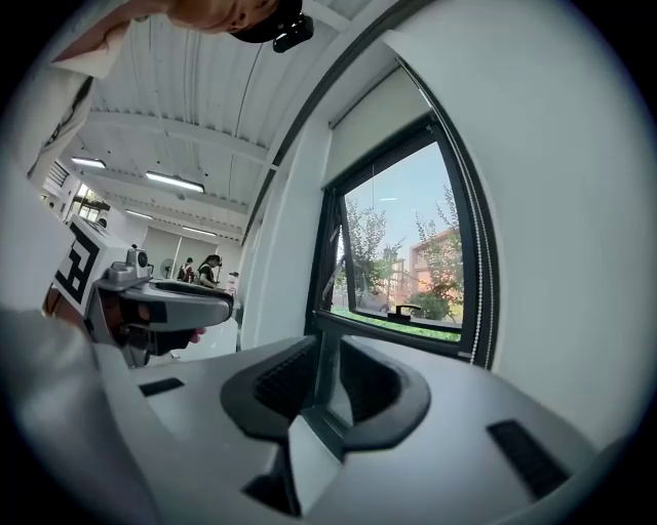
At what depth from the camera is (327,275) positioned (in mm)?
880

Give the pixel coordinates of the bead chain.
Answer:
(478,309)

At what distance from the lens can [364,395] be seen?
7.2 centimetres

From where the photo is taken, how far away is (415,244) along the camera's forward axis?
607 millimetres

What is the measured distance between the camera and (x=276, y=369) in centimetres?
6.3

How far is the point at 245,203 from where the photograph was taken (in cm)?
307.8

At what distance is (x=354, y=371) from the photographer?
0.275 feet

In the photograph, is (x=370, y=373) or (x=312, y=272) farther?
(x=312, y=272)

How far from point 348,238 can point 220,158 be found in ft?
7.803

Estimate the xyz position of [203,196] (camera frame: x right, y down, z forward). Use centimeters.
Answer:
(-264.6, -131.0, 261.5)

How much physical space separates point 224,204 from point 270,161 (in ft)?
6.412

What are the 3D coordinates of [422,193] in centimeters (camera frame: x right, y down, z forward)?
(39.5, -27.5, 56.9)

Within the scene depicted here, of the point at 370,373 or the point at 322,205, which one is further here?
the point at 322,205

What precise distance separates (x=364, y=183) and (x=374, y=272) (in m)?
0.515

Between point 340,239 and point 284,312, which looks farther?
point 340,239

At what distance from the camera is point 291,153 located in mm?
1510

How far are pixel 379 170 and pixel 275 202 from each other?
132.2 cm

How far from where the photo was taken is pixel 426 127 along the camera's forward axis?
429 millimetres
